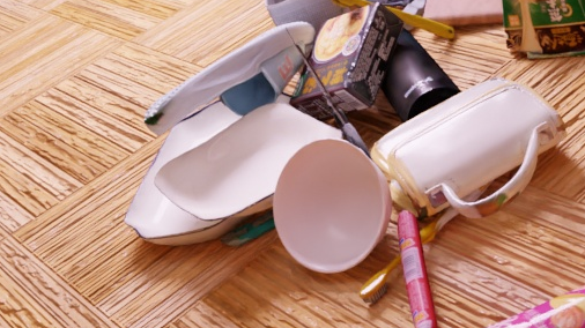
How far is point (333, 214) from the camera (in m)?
0.93
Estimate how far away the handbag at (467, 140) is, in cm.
96.3
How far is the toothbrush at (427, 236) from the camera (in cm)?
93.9
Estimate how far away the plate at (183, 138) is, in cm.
114.1
